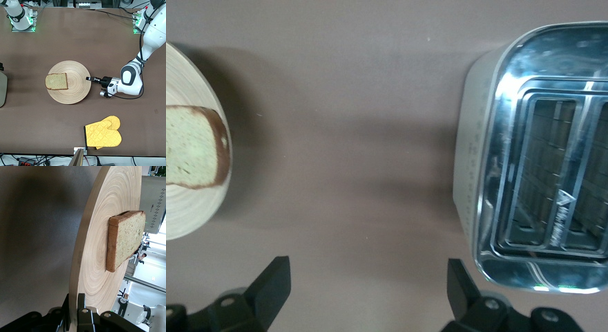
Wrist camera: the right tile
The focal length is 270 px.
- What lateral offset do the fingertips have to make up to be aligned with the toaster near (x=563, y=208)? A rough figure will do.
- 170 mm to the right
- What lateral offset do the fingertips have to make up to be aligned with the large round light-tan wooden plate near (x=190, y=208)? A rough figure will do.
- 326 mm to the left
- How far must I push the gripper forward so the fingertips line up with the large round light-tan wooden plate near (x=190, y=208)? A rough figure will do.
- 289 mm
